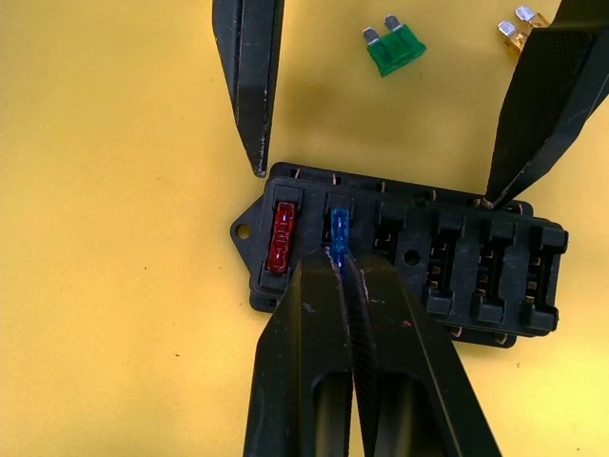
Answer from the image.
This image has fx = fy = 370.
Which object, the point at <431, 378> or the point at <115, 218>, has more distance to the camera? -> point at <115, 218>
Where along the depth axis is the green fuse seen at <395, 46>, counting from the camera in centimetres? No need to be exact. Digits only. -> 13
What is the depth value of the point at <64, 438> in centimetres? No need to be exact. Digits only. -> 12
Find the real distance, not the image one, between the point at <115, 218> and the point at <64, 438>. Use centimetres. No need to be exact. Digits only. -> 7
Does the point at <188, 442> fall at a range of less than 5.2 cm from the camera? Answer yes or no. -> no
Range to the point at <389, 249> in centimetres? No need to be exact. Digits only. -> 11
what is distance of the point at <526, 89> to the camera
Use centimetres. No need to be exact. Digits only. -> 11
